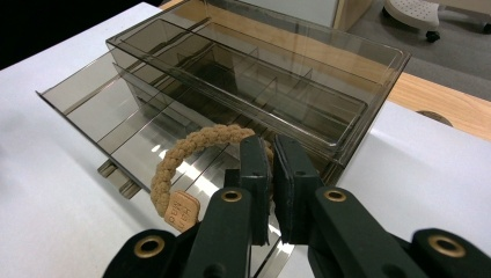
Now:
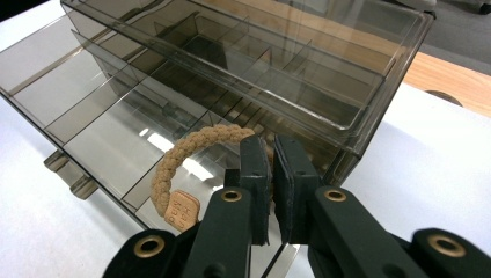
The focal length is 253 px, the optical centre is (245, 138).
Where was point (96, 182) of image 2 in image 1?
[137, 186]
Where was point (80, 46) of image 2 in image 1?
[118, 75]
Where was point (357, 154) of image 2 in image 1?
[341, 165]
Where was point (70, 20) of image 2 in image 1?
[111, 55]
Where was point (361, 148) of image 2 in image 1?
[345, 160]
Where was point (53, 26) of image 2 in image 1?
[99, 60]
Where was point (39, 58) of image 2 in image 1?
[87, 85]
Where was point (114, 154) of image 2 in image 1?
[140, 166]
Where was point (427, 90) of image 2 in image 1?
[419, 111]
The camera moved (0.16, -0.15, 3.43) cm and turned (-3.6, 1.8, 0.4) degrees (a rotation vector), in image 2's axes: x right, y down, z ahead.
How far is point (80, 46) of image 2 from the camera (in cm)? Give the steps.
Match in image 1: (118, 75)
Lens distortion: small
Corrected for the turn = (118, 75) rotated by (3.6, -1.8, -0.4) degrees = (105, 58)
Shift in x = 105 - 80 = 25 px
Pixels from centre = 105 - 245 = -140 px
Depth = (focal length × move right - pixels from centre × move ahead) / shift = (253 × 0.16 - (-140) × 3.43) / 25 = (40.48 - (-480.2)) / 25 = 520.68 / 25 = 20.8 cm
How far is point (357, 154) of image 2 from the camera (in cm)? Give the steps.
Match in image 1: (341, 165)
Lens distortion: small
Corrected for the turn = (341, 165) rotated by (3.6, -1.8, -0.4) degrees = (332, 148)
Shift in x = 332 - 357 = -25 px
Pixels from centre = 332 - 245 = 87 px
Depth = (focal length × move right - pixels from centre × move ahead) / shift = (253 × 0.16 - 87 × 3.43) / (-25) = (40.48 - 298.41) / (-25) = -257.93 / (-25) = 10.3 cm
